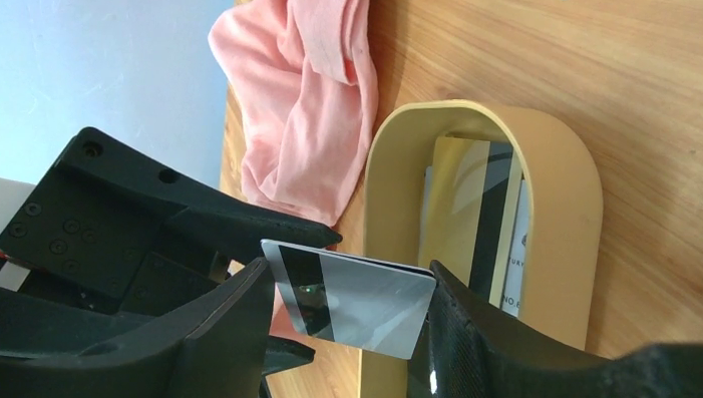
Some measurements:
How far does the camera sit from pixel (529, 154) in inches?
5.0 inches
pixel (372, 356) further than 4 inches from cam
yes
Order pixel (273, 245) and pixel (302, 239) by distance to the camera: which is closest?
pixel (273, 245)
Please tell me whether pixel (555, 292) or pixel (272, 361) is farther from the camera.
pixel (272, 361)
From this vantage point, how far off is pixel (141, 122) in inches?
26.8 inches
how far pixel (529, 154) from pixel (555, 292)
(in inches)
1.8 inches
